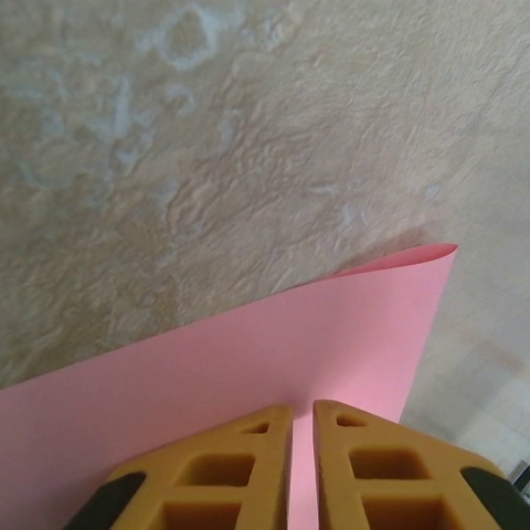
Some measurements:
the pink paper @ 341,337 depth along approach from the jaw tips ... 7 millimetres.
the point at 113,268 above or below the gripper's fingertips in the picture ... Above.
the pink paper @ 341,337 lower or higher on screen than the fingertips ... Higher.
